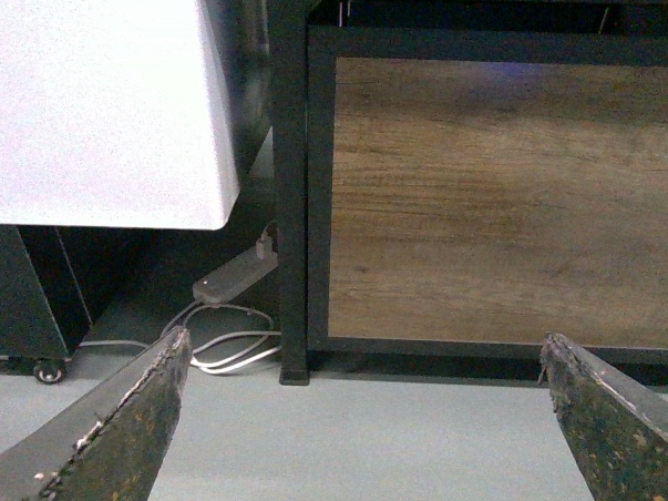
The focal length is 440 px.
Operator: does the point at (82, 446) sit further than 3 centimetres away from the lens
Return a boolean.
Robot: true
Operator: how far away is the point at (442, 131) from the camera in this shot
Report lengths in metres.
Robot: roughly 0.474 metres
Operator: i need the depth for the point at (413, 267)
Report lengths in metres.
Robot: roughly 0.593 metres
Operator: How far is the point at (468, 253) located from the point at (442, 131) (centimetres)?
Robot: roughly 16.7 centimetres
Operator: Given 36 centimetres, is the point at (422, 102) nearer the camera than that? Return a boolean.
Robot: false
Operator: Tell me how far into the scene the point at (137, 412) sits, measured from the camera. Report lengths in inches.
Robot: roughly 3.0 inches
